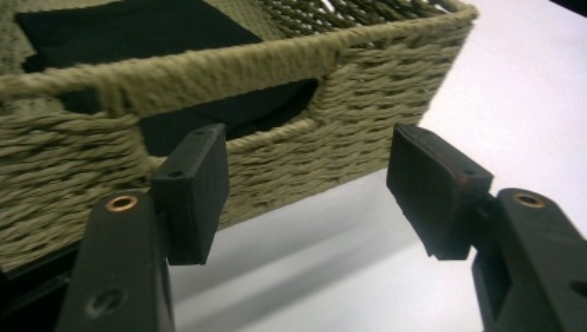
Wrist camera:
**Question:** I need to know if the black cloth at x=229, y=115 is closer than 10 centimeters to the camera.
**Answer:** No.

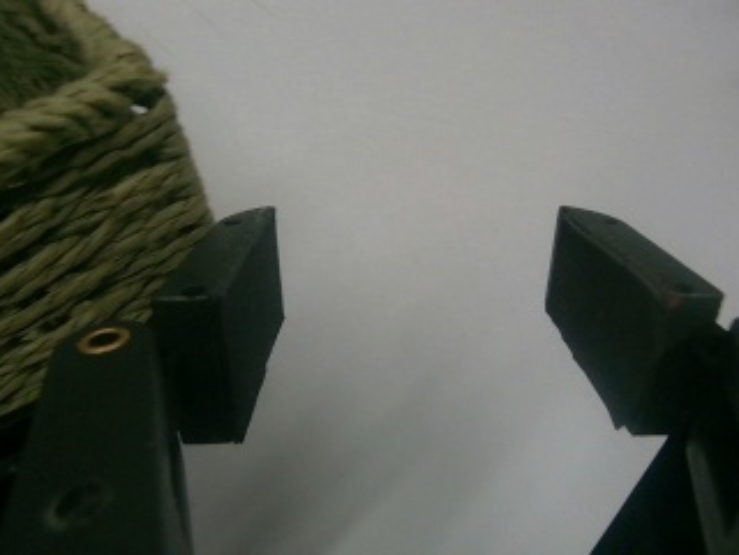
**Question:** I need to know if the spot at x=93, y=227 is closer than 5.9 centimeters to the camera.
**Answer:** No.

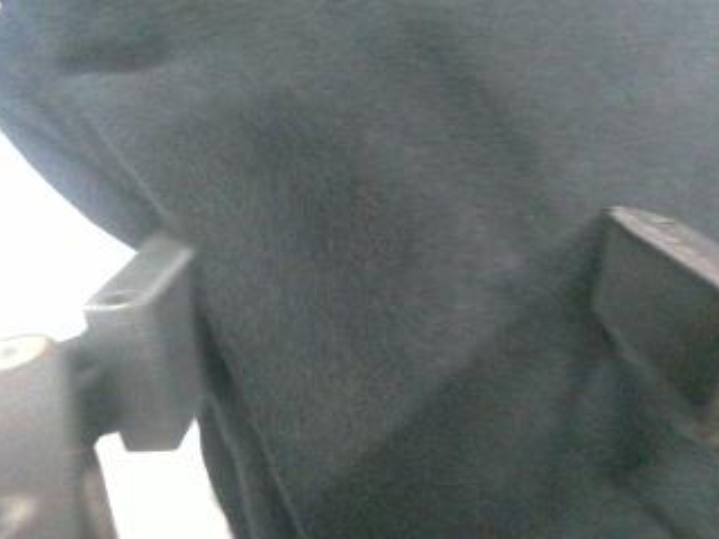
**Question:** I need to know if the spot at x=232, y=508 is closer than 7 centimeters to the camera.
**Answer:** No.

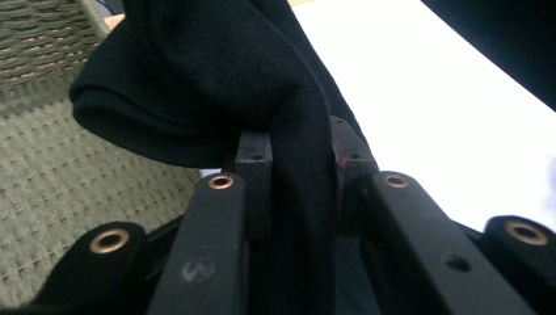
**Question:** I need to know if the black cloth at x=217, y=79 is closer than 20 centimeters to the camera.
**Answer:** Yes.

